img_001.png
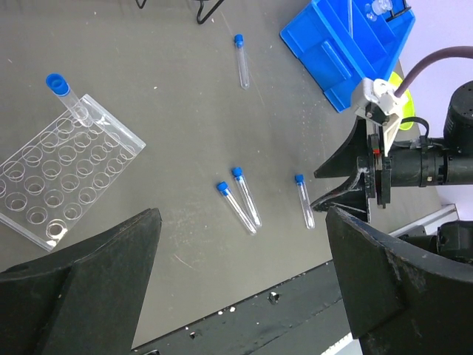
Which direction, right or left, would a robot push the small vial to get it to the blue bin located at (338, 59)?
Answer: right
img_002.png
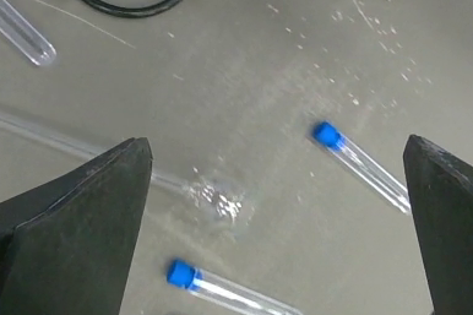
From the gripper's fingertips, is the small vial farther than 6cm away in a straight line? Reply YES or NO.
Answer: YES
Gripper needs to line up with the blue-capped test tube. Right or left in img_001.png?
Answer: left
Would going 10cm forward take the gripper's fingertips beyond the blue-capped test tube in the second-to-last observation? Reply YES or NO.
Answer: NO
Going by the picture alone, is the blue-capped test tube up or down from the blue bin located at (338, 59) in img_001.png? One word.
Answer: down
